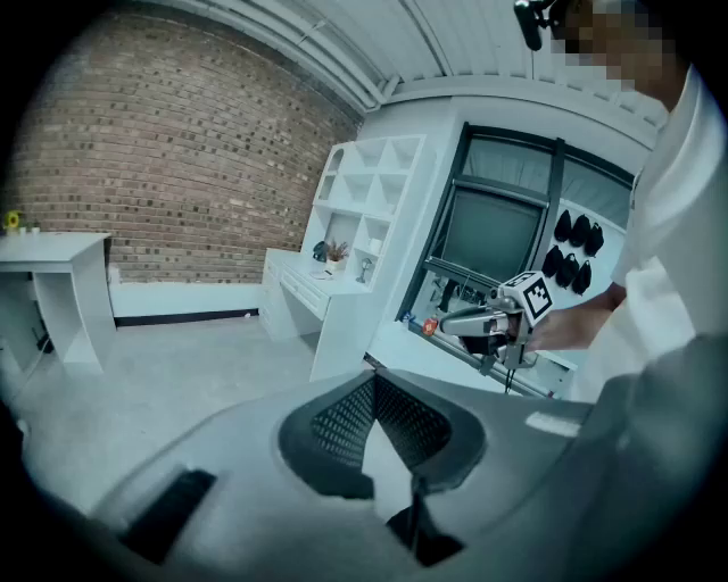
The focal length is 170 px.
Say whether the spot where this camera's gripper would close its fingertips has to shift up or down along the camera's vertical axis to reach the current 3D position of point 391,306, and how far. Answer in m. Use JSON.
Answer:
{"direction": "down", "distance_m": 0.096}

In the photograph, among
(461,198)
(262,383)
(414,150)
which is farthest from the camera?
(461,198)

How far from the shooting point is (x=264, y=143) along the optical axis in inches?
41.69

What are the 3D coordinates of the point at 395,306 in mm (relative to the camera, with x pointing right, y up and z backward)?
(246, -155, -1540)

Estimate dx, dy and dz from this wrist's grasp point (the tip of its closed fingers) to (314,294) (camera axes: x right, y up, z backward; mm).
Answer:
(-314, 21, -844)

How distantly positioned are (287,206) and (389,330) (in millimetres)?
1555

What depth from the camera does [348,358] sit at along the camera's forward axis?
4.313ft

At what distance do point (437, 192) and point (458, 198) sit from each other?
0.957ft

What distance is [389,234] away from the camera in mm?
1075

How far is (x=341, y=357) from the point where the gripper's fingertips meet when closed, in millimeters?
1226

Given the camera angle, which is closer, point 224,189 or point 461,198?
point 224,189

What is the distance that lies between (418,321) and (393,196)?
119.4 cm

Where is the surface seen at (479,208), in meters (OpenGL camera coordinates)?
(0.991, 0.721, -1.293)

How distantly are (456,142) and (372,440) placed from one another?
7.967 feet

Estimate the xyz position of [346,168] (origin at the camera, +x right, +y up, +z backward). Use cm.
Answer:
(-19.5, 108.0, -134.5)

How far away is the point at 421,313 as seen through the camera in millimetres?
1692

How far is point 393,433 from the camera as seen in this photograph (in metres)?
0.086

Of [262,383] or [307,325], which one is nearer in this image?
[262,383]

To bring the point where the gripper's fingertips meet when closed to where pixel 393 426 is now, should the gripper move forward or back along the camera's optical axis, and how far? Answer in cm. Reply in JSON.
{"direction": "back", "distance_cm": 2.3}

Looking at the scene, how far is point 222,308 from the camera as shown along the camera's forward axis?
53.08 inches

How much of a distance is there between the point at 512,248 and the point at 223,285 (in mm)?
2591

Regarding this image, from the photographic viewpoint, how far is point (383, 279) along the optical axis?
1216mm

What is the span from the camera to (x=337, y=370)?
49.19 inches

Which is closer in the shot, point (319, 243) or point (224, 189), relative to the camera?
point (224, 189)

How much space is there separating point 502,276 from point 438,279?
22.77 inches

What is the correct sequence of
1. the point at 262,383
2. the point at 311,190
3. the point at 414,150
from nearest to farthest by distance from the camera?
the point at 262,383 → the point at 414,150 → the point at 311,190

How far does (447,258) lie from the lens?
151.3 centimetres
